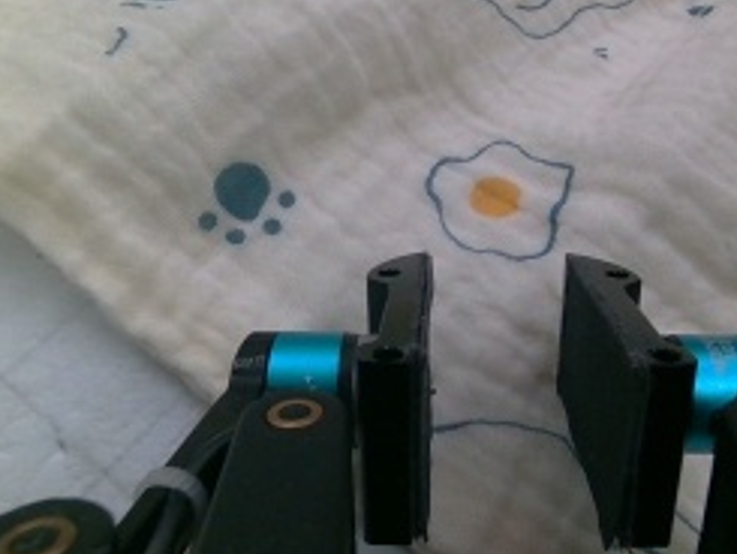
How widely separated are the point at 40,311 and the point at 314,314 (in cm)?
4.8

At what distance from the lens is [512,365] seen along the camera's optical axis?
9.6 centimetres

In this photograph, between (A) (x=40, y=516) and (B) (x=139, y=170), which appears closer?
(A) (x=40, y=516)

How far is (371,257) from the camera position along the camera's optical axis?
10.4cm

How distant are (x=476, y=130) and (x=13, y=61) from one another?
8.7 centimetres

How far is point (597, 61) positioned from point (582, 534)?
100mm

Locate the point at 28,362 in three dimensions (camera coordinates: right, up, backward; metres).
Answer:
(-0.054, -0.014, -0.110)

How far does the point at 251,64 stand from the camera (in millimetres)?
110

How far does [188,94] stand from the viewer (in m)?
0.106

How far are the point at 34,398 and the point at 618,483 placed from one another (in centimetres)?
8.8

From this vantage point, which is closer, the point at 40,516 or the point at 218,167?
the point at 40,516

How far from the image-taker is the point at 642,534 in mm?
70

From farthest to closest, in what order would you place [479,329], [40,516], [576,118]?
1. [576,118]
2. [479,329]
3. [40,516]

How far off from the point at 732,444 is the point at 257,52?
0.092m

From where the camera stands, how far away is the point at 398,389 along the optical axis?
0.070 m

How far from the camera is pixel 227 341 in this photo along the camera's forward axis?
9.6 cm

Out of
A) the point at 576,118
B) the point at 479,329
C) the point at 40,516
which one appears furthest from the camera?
the point at 576,118

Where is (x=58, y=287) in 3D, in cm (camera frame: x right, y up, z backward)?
(-5.1, -0.2, -11.3)

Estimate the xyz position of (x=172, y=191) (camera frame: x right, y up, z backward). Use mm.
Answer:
(-30, 13, -104)

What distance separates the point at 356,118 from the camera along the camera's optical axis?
12.0 centimetres

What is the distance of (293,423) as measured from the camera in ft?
0.222

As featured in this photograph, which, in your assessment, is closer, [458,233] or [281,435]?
[281,435]

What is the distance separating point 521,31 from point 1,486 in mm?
130
